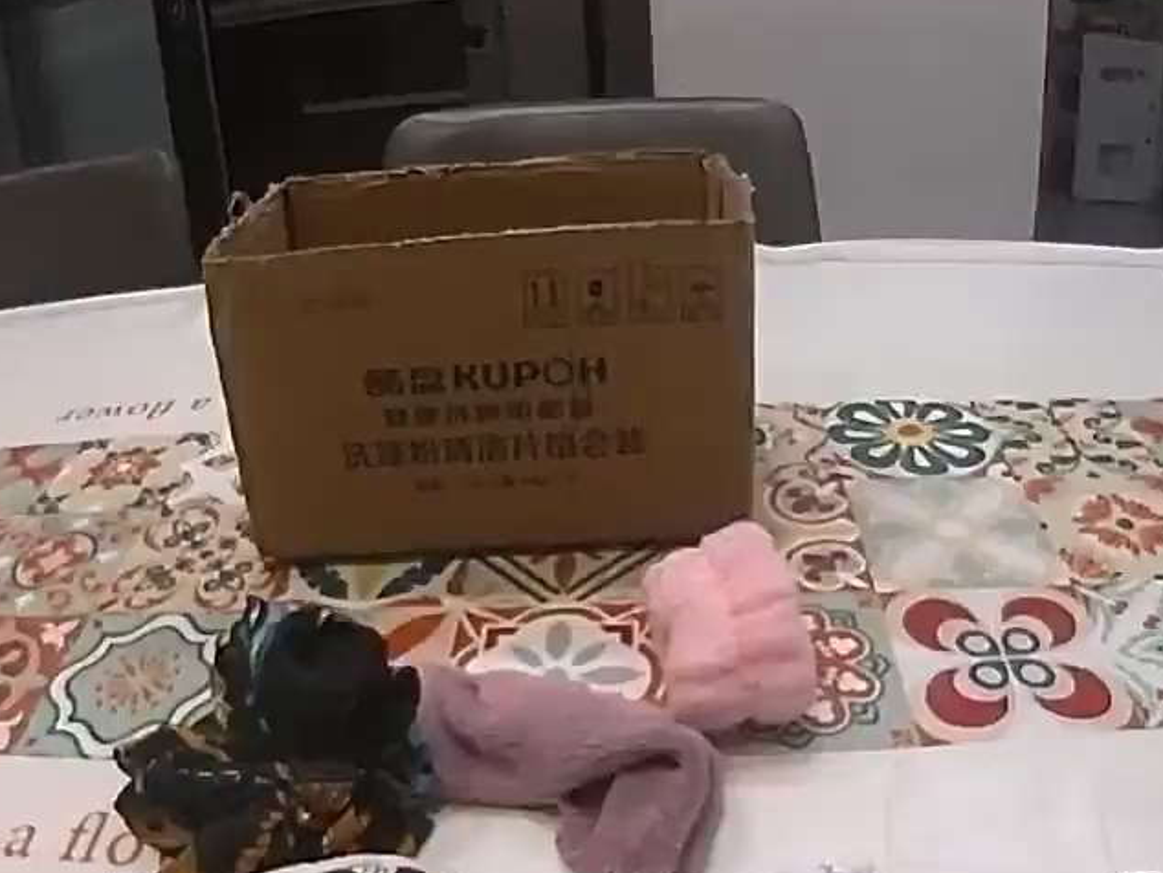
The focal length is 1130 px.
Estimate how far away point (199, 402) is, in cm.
69.8
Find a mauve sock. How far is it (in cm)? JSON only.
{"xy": [600, 771], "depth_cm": 37.0}
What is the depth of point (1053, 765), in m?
0.39
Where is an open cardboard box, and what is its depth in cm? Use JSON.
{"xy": [490, 386], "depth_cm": 47.5}
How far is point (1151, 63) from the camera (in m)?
3.26
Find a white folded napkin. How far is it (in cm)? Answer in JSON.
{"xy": [995, 862], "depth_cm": 35.3}
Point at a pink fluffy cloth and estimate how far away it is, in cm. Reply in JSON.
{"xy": [732, 655], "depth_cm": 39.4}
